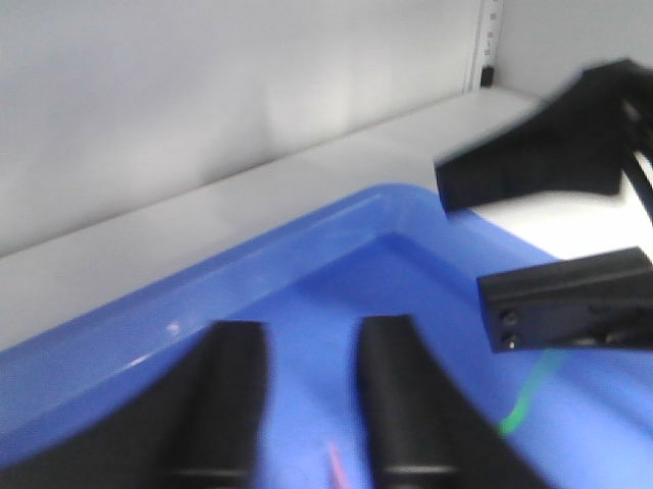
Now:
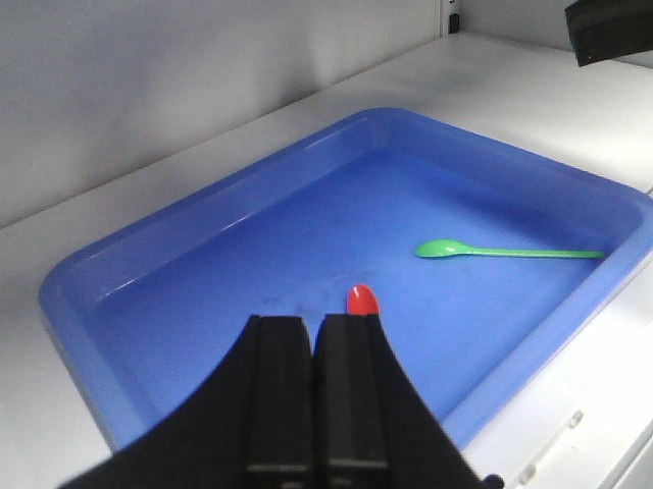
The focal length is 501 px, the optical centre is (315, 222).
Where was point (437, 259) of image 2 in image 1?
hidden
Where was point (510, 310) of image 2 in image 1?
out of view
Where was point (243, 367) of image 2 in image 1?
on the gripper
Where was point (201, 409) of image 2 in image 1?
on the gripper
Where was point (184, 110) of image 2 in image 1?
[155, 157]
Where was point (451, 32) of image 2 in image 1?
[482, 85]
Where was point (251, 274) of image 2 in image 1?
hidden
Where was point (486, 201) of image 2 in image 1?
hidden
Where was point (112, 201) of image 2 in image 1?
[44, 270]
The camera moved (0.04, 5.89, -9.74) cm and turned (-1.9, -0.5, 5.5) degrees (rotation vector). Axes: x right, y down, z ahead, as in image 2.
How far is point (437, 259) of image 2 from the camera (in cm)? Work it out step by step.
Match in image 1: hidden, so can't triangulate
Estimated depth ≈ 33.6 cm
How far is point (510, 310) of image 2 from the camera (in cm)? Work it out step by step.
Match in image 1: out of view, so can't triangulate
Estimated depth ≈ 29.5 cm
